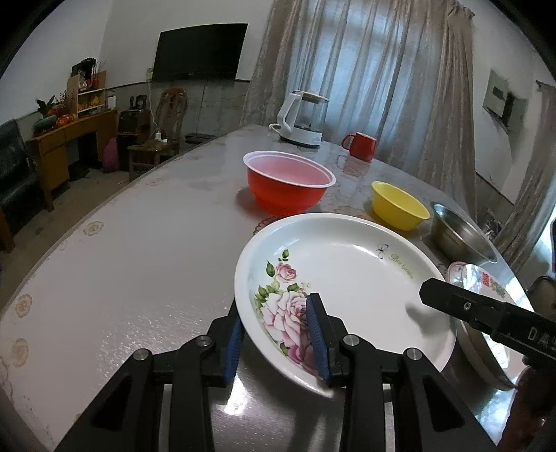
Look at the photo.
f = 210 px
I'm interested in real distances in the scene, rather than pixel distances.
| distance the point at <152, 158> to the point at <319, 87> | 63.6 inches. |
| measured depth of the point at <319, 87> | 55.1 inches. |
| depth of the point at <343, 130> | 62.3 inches. |
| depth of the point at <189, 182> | 11.0 inches. |
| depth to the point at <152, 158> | 64.4 inches. |
